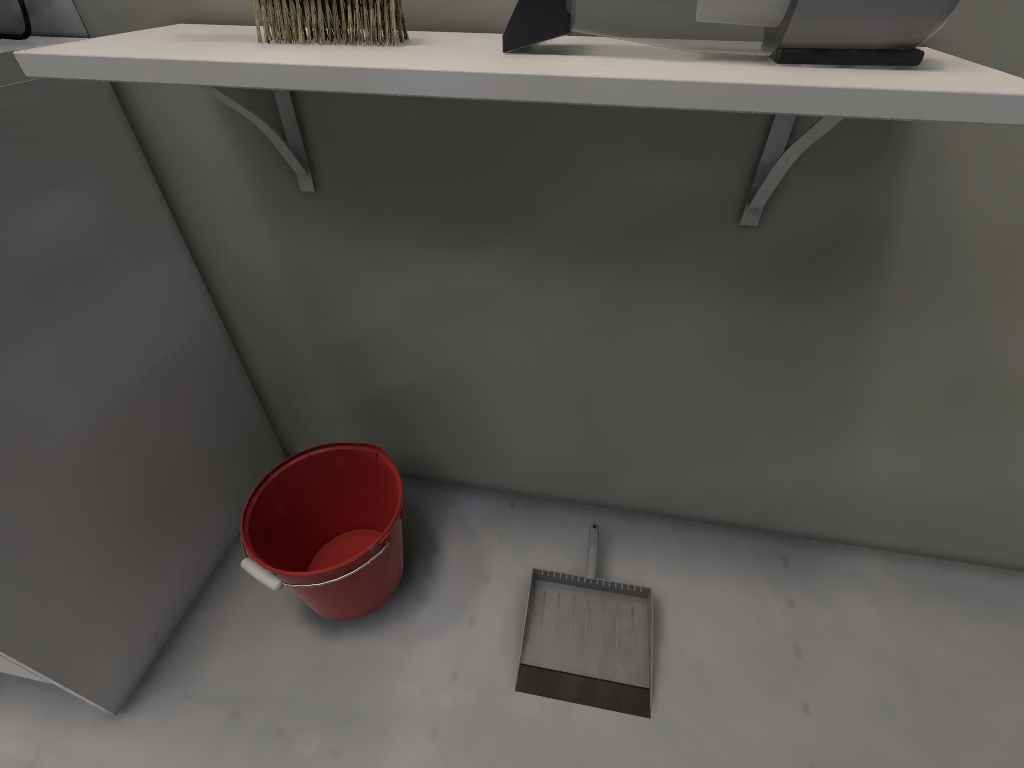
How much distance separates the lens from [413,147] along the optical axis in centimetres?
69.6

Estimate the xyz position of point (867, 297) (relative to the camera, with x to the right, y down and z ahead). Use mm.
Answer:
(528, -128, 723)

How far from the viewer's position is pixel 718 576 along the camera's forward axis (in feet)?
3.44

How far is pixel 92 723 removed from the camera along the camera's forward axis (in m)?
0.84

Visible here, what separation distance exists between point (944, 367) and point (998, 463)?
277 mm

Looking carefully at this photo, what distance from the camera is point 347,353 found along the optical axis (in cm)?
98.7

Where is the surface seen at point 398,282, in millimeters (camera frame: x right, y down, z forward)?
(-198, -178, 852)

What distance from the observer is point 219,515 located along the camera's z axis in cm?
104.8

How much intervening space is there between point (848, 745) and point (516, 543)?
675 mm

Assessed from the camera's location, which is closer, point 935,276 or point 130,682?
point 935,276

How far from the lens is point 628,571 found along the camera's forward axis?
41.62 inches

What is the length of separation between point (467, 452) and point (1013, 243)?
3.178ft

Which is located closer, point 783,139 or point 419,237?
point 783,139

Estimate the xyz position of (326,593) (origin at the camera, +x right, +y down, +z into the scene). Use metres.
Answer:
(-0.325, 0.367, 0.853)

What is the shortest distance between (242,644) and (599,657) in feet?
2.25

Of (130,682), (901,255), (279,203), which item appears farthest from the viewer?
(130,682)

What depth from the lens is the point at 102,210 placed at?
72.0 centimetres

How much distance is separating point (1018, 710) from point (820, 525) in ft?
1.33

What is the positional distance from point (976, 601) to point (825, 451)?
493mm

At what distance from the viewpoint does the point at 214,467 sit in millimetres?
1016

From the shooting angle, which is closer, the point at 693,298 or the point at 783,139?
the point at 783,139

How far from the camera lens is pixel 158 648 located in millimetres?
926

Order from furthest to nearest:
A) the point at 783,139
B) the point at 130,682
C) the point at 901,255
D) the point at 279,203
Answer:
1. the point at 130,682
2. the point at 279,203
3. the point at 901,255
4. the point at 783,139
